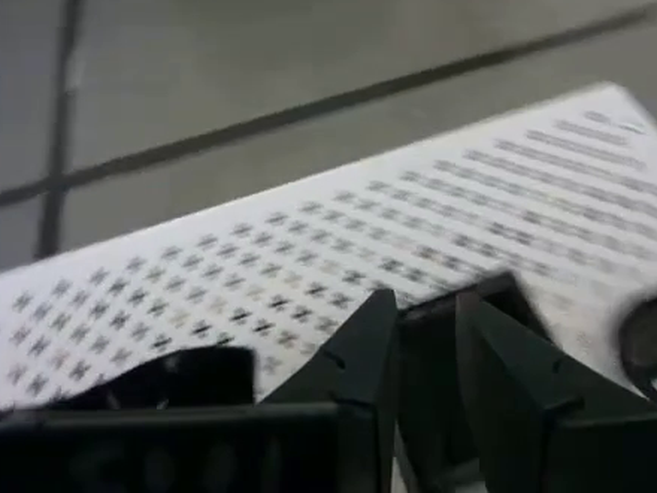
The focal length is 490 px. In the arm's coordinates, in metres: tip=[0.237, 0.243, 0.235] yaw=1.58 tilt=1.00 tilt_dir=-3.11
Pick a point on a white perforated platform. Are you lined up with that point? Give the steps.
White perforated platform: at (554, 193)
Spot straight below the gripper: (424, 398)
Error right in the picture ≈ 0.061 m
Error up in the picture ≈ 0.089 m
Picture right, in the arm's axes = (cos(yaw), sin(yaw)) = (cos(1.58), sin(1.58)) = (-0.009, 1.000)
Picture up, in the arm's axes = (-sin(yaw), cos(yaw)) = (-1.000, -0.009)
Move = error right · picture right + error up · picture up = 0.061 · (-0.009, 1.000) + 0.089 · (-1.000, -0.009) = (-0.090, 0.060) m
New position = tip + move = (0.237, 0.243) + (-0.090, 0.060) = (0.147, 0.303) m
Distance to move = √((-0.090)² + 0.060²) = 0.108 m
Lined up (within 0.02 m)? 0.108 ≥ 0.02, so no
